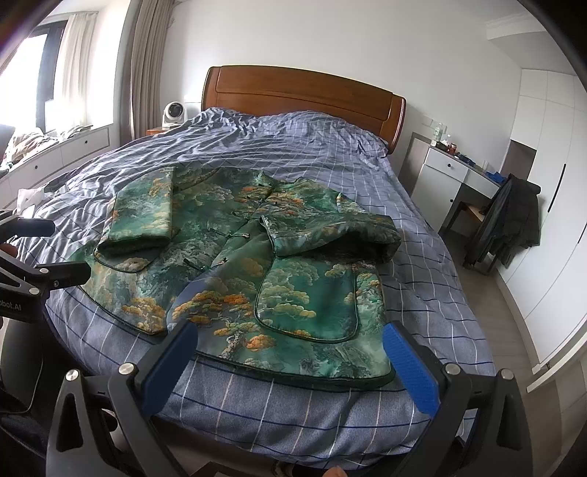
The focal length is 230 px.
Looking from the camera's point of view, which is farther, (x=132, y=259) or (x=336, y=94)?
(x=336, y=94)

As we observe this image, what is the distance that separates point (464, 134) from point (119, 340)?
266.1cm

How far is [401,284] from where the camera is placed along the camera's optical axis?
1.304 ft

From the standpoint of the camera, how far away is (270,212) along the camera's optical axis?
502mm

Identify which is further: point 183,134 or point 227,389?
point 183,134

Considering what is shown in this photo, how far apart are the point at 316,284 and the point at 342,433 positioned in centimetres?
20.8

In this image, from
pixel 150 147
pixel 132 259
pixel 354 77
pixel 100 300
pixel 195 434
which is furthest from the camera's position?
pixel 354 77

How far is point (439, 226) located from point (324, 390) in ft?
6.414

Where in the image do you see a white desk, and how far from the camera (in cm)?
(455, 173), 134.7 cm

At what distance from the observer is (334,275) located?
13.24 inches

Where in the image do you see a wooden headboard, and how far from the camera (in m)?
(305,92), 1.536 m

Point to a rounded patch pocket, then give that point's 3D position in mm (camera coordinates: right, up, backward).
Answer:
(308, 297), at (27, -59, -298)

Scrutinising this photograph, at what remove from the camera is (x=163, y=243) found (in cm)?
33.8

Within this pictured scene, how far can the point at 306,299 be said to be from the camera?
0.968ft

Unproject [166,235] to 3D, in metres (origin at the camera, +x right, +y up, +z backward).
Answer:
(-0.202, 0.030, -0.338)

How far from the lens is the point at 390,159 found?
1.850 m

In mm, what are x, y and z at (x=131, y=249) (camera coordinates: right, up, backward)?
(-262, 7, -313)

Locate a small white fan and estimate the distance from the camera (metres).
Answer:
(174, 112), 1.739 metres

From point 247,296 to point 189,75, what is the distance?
2500 mm

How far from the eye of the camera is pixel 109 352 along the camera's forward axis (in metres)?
0.221

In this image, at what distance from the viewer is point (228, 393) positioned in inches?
8.78

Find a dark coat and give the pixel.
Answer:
(514, 217)
